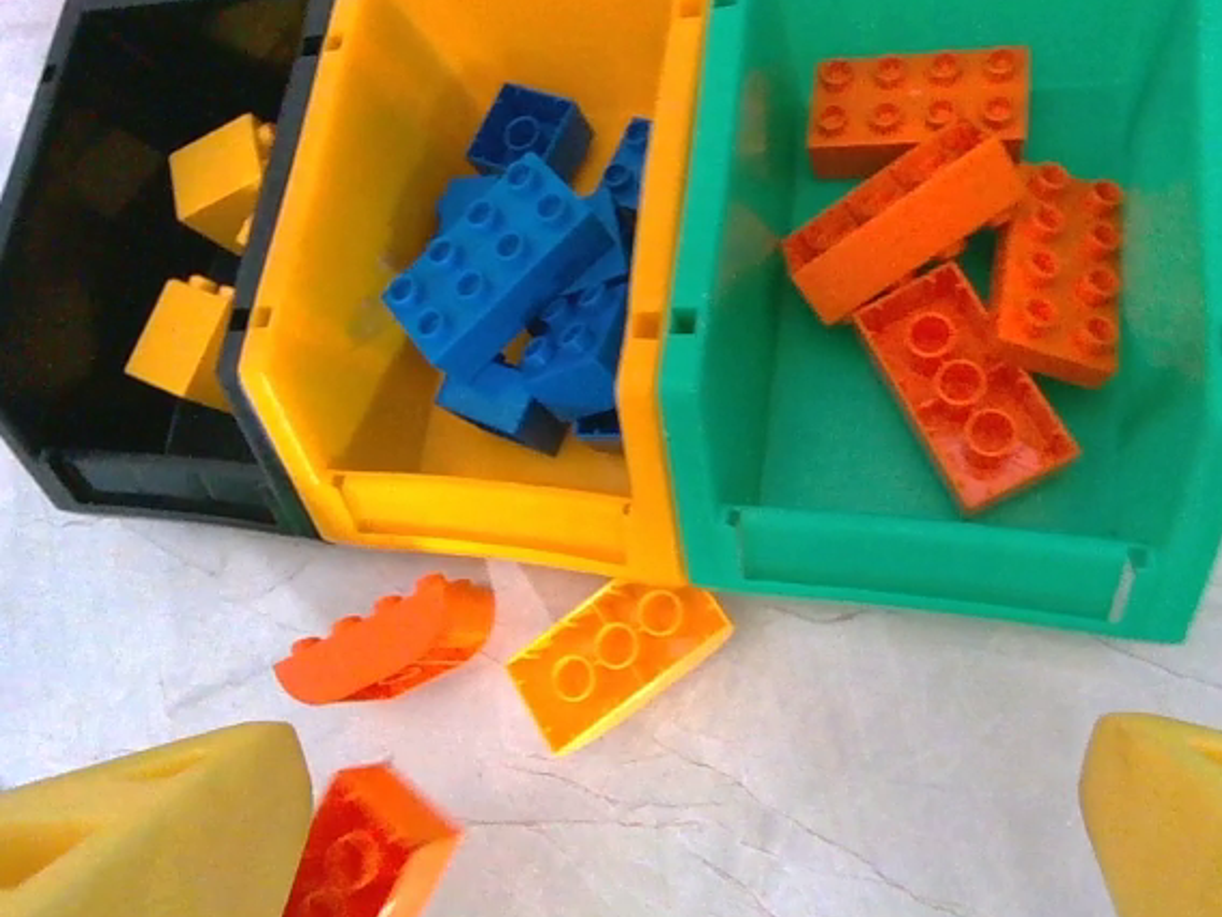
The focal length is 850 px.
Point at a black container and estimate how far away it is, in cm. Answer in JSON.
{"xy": [155, 63], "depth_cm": 31.7}
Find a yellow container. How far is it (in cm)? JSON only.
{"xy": [586, 11], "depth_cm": 25.9}
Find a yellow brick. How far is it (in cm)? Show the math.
Location: (175, 356)
Edge pixels: (174, 394), (214, 283)
Apparent span = sqrt((214 - 174)^2 + (394 - 283)^2) = 118 px
Physical span: about 4.5 cm
Depth = focal length * physical span / apparent span = 850 * 4.5 / 118 = 32.4 cm
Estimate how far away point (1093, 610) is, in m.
0.194
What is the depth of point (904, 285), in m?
0.235
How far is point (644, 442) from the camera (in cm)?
20.3
